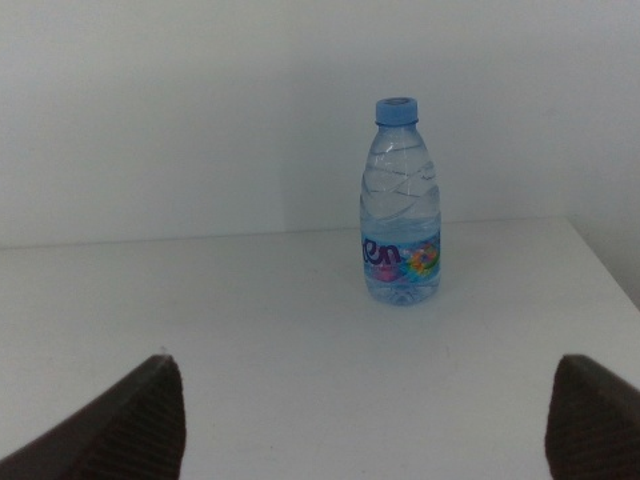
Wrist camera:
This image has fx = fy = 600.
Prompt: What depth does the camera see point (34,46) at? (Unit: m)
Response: About 0.583m from the camera.

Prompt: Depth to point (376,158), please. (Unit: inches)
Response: Maybe 18.3in.

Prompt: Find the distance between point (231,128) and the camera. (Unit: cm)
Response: Approximately 61.2cm.

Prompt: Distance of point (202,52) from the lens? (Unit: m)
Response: 0.579m or so.

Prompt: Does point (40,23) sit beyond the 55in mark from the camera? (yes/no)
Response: No.

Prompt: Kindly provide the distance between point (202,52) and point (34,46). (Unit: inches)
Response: My estimate is 6.3in.

